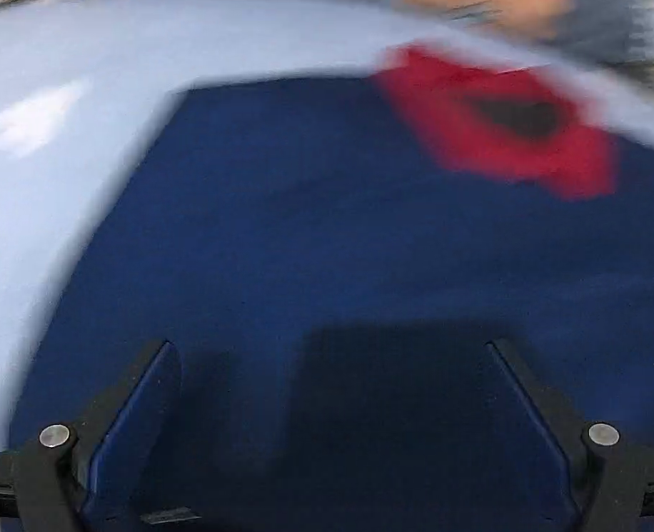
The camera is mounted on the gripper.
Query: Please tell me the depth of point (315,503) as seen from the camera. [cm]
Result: Its depth is about 13.6 centimeters.
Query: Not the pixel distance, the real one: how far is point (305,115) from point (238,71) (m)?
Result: I'd say 0.099 meters.
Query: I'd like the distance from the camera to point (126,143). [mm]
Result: Around 251 millimeters.
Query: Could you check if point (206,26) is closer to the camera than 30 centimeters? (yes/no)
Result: No
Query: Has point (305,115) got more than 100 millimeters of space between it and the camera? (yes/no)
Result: Yes
